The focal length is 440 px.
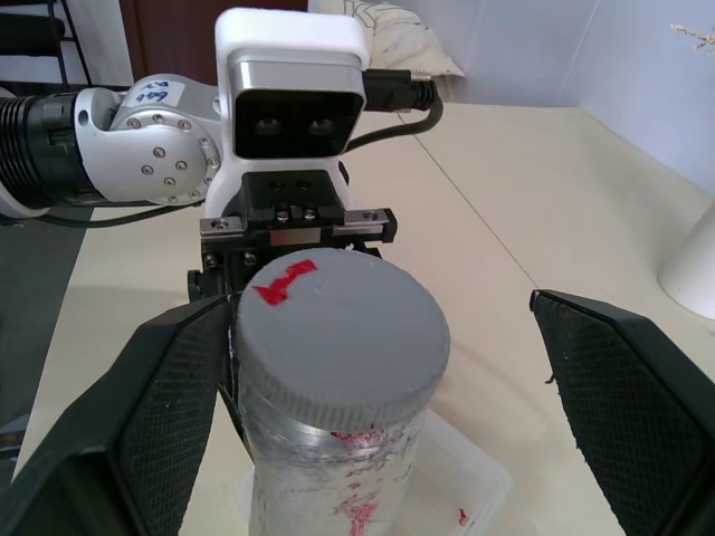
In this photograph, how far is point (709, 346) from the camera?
0.395 meters

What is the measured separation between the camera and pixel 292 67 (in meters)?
0.128

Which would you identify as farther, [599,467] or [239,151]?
[239,151]

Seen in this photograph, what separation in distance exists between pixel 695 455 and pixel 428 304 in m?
0.057

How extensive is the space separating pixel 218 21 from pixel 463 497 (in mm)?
271

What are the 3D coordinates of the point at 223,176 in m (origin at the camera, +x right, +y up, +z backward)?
(-0.050, 0.034, -0.178)

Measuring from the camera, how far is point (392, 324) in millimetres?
97

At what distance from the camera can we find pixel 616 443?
7.2cm

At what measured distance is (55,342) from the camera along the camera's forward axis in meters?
0.301

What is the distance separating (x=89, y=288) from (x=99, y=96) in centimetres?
18.5

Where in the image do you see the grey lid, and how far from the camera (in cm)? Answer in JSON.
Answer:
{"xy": [341, 336], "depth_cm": 9.2}

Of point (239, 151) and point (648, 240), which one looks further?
point (648, 240)

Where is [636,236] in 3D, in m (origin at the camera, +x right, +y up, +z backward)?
(0.342, 0.029, -0.521)

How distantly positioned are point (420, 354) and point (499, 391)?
0.870 ft

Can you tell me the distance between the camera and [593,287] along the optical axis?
1.435 ft

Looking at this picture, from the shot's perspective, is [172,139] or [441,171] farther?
[441,171]

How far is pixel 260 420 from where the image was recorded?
3.58 inches

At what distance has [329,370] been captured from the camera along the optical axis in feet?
0.280
